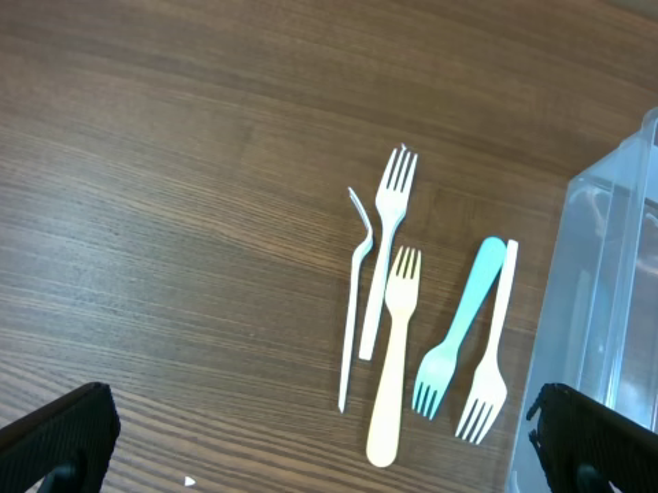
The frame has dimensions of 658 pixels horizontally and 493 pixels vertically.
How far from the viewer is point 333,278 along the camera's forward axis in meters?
0.343

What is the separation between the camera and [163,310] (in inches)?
12.43

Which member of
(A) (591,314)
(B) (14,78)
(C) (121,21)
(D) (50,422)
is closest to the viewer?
(D) (50,422)

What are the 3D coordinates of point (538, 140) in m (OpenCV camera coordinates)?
(0.195, -0.099, 0.413)

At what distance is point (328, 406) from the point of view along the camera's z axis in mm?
316

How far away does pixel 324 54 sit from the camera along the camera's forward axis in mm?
401

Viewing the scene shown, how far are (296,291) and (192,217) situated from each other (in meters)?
0.097

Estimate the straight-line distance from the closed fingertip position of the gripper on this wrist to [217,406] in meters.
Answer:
0.234

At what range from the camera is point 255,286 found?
0.331m

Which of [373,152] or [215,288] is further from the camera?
[373,152]

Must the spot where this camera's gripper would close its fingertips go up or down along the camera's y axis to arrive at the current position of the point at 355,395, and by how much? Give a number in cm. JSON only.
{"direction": "down", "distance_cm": 7.4}

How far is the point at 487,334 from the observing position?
35.1 centimetres

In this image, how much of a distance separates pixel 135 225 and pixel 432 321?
23.7 cm

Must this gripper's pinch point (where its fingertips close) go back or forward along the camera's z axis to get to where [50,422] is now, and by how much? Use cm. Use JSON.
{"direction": "back", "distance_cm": 2.2}

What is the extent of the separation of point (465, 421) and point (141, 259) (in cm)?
26.5

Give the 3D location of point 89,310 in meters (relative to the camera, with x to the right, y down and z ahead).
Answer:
(-0.166, 0.044, 0.308)

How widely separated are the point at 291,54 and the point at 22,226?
256 millimetres

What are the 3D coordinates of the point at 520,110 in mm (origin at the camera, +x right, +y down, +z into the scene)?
(181, -129, 420)

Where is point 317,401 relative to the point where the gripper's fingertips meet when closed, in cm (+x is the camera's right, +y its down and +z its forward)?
(-0.7, 7.7, 22.0)

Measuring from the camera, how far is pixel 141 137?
35.0cm

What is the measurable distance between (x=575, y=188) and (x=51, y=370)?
442mm

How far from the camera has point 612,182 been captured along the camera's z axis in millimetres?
350

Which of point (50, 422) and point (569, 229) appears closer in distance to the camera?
point (50, 422)

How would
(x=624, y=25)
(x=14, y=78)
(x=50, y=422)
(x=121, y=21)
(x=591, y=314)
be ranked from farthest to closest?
(x=624, y=25) > (x=121, y=21) > (x=14, y=78) > (x=591, y=314) > (x=50, y=422)

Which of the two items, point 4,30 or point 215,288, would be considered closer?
point 215,288

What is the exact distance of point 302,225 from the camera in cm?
35.1

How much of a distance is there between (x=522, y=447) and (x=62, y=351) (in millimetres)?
336
